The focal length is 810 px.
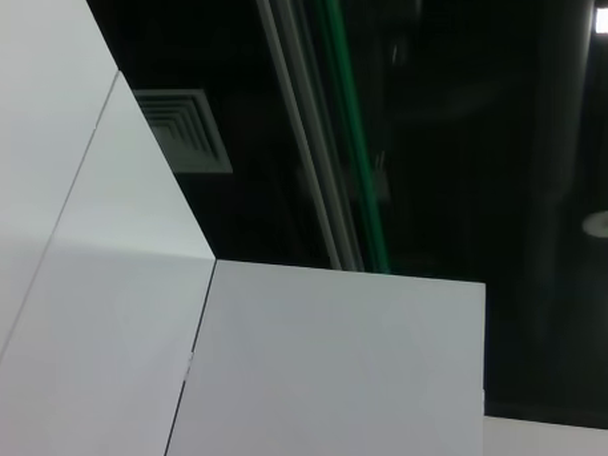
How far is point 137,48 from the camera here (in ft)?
10.088

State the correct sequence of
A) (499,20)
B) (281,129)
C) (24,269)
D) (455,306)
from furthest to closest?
(281,129) > (499,20) > (455,306) > (24,269)

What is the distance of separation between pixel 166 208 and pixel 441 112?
7.575 ft

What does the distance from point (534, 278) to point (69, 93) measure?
364.0cm

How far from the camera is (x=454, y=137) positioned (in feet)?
10.985

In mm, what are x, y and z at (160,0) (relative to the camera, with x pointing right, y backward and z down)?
(-511, -2840, -811)

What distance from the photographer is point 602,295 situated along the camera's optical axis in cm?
417.7

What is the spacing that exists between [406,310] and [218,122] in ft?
7.662

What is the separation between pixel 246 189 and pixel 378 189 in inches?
23.92

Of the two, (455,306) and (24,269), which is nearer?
(24,269)

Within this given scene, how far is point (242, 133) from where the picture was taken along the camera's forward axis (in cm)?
340.6

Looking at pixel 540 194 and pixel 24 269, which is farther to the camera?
pixel 540 194

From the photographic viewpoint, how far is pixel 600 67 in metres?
2.885

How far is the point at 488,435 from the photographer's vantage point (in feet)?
5.617

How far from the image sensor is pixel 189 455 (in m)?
1.032

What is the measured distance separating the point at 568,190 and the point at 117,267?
2.910m

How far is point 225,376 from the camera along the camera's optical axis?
1111 millimetres

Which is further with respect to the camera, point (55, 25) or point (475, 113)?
point (475, 113)

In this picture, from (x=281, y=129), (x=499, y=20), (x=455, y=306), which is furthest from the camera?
(x=281, y=129)

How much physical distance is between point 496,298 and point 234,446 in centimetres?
353.5

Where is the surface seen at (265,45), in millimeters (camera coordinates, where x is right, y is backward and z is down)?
(-141, -2940, -668)

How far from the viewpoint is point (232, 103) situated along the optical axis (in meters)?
3.249

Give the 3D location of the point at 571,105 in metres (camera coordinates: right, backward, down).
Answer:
(0.987, -3.070, -0.456)
